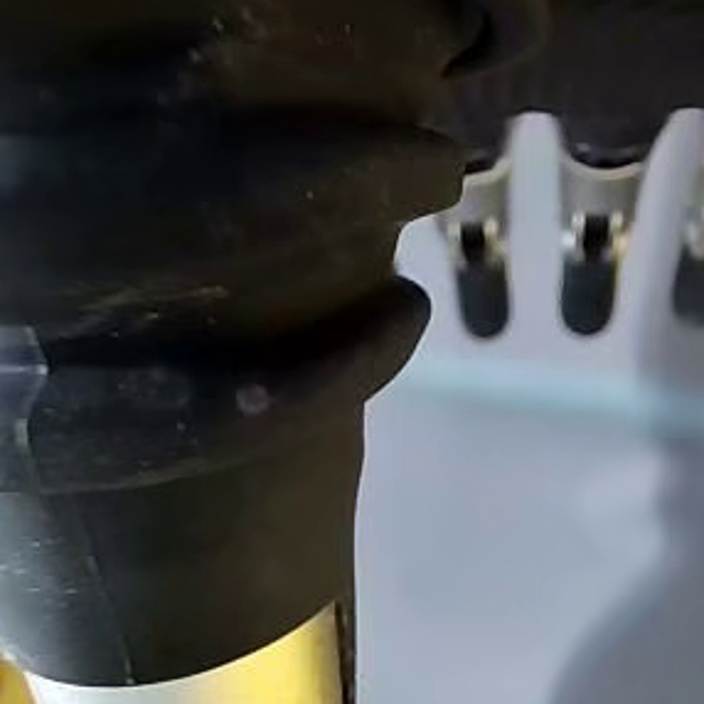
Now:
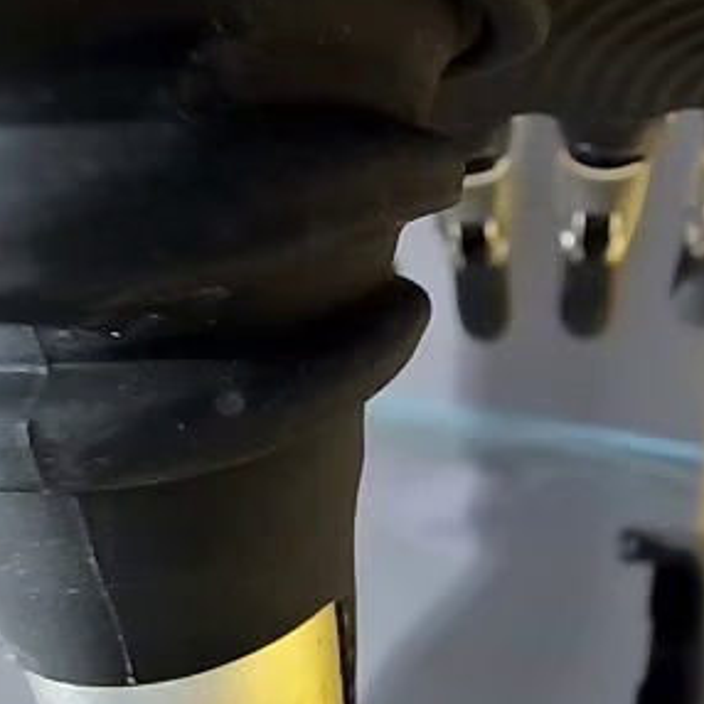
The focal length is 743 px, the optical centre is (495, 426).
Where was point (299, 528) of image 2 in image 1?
on the gripper
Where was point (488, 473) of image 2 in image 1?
[673, 460]
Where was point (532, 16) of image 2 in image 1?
on the gripper
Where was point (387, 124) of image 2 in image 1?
on the gripper
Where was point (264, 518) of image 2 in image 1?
on the gripper
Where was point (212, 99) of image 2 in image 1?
on the gripper
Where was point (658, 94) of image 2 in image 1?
on the gripper
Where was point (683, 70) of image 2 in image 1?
on the gripper
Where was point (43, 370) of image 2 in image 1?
on the gripper
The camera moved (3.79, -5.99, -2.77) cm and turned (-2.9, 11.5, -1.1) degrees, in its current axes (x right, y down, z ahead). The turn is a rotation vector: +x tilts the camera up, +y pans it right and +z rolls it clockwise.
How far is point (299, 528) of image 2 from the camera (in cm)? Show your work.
Match in image 1: it moves with the camera, so can't triangulate
Depth by eye ≈ 6.8 cm
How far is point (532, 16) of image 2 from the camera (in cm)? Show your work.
Match in image 1: it moves with the camera, so can't triangulate
Depth by eye ≈ 6.2 cm
